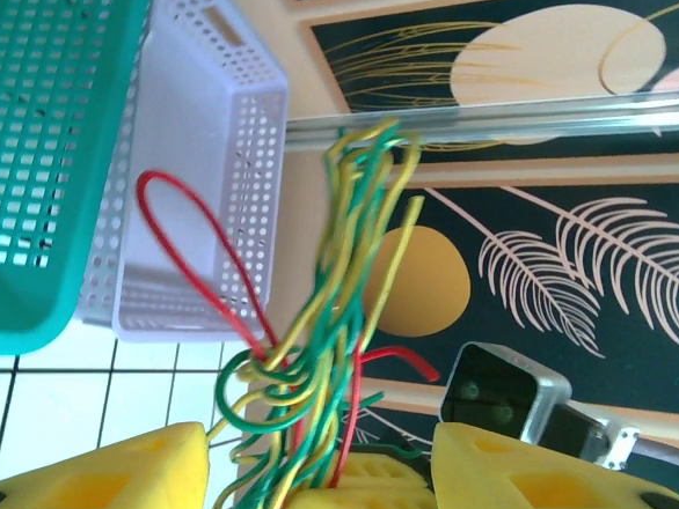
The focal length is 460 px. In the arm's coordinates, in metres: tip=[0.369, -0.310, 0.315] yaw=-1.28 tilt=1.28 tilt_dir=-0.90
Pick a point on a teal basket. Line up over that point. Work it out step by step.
Teal basket: at (38, 66)
Where the gripper would land: left of the image
Gap right in the image: about 0.151 m
Gap up in the image: about 0.152 m
Image right, in the arm's axes = (cos(yaw), sin(yaw)) = (cos(-1.28), sin(-1.28)) = (0.287, -0.958)
Image up, in the arm's axes = (-sin(yaw), cos(yaw)) = (0.958, 0.287)
Move = gap right * image right + gap up * image up = 0.151 * (0.287, -0.958) + 0.152 * (0.958, 0.287) = (0.189, -0.101) m
Goal = tip + move = (0.369, -0.310) + (0.189, -0.101) = (0.558, -0.411) m
Length of the move = sqrt(0.189^2 + (-0.101)^2) = 0.214 m
Lined up already (within 0.02 m)? 0.214 >= 0.02, so no
